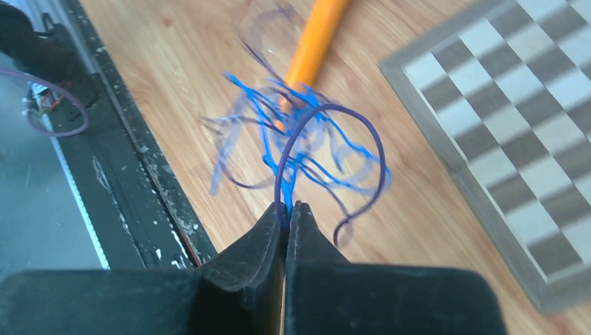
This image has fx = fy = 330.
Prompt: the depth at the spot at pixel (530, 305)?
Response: 29.9 cm

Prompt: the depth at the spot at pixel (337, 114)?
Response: 40.0 cm

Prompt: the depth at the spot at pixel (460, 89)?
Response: 33.3 cm

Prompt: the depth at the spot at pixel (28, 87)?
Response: 61.5 cm

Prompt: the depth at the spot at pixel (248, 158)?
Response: 43.1 cm

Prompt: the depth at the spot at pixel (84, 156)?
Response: 52.7 cm

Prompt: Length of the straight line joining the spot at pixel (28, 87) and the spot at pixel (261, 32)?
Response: 47.4 cm

